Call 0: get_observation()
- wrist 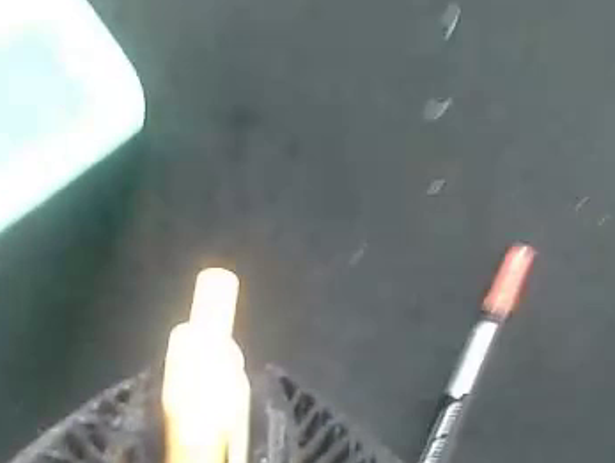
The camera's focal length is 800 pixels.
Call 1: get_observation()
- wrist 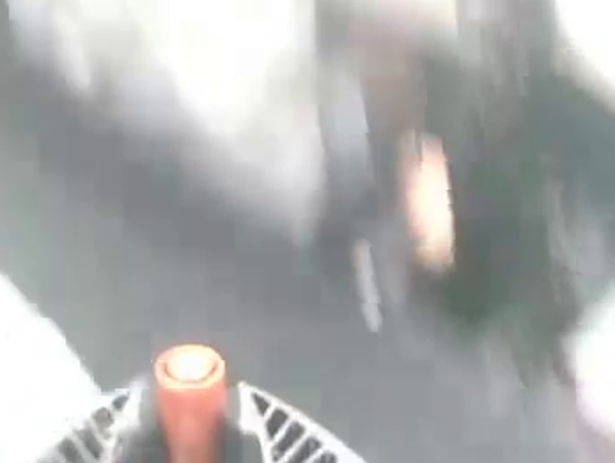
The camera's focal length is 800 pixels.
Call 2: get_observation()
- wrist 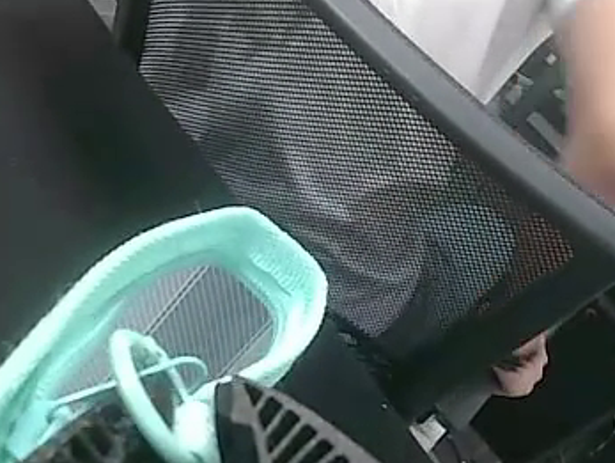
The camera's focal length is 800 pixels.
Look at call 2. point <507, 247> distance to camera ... 21.2 inches
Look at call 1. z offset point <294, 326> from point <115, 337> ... 3.0 inches
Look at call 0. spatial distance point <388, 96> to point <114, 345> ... 5.6 inches
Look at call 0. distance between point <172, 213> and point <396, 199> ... 3.4 inches
